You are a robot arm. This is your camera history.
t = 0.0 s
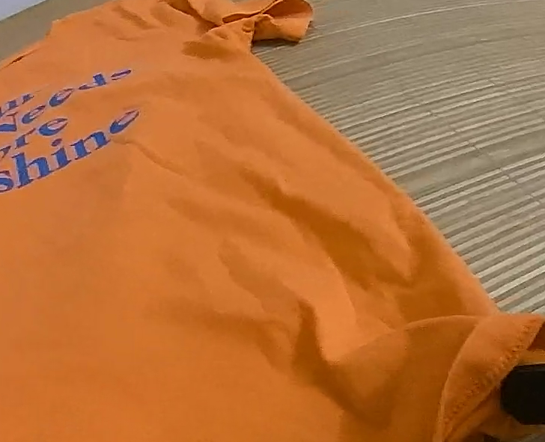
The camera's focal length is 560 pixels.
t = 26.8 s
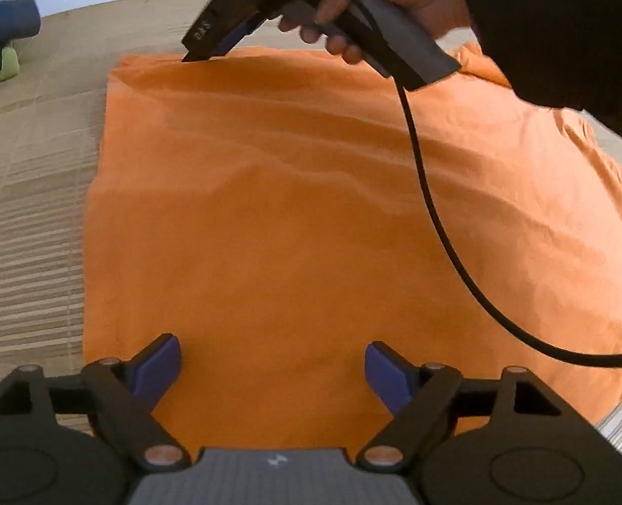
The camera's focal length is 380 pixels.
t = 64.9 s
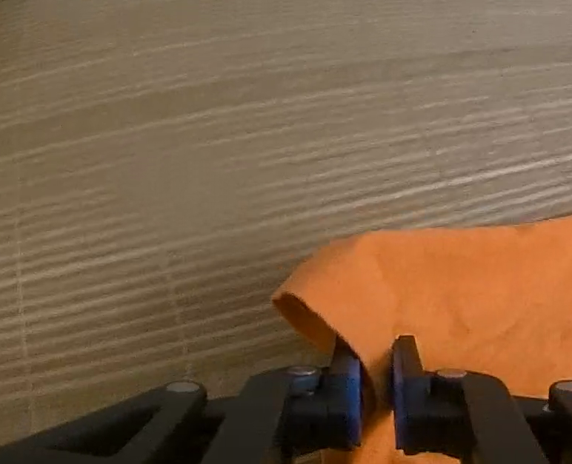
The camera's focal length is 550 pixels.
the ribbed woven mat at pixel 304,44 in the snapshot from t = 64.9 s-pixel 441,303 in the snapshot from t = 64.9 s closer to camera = pixel 441,303 in the snapshot from t = 64.9 s
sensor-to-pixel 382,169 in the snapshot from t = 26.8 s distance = 10.0 in
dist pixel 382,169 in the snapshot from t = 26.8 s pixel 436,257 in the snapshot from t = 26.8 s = 2.9 in
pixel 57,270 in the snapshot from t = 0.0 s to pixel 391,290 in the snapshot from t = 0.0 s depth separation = 1.5 in
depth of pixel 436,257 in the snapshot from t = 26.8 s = 8.6 in
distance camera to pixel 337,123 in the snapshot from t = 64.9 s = 10.3 in
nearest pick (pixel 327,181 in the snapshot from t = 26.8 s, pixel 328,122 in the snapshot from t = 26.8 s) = pixel 327,181 in the snapshot from t = 26.8 s
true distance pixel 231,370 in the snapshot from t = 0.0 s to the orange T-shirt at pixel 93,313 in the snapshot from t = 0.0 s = 2.8 in
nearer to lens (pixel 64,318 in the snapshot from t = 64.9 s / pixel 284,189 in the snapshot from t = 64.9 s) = pixel 64,318 in the snapshot from t = 64.9 s
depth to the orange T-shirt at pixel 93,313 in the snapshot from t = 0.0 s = 9.1 in
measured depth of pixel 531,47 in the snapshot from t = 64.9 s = 11.8 in
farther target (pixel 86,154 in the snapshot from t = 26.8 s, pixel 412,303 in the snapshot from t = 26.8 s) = pixel 86,154 in the snapshot from t = 26.8 s
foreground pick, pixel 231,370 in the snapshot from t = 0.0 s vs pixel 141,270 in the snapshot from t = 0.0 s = pixel 231,370 in the snapshot from t = 0.0 s
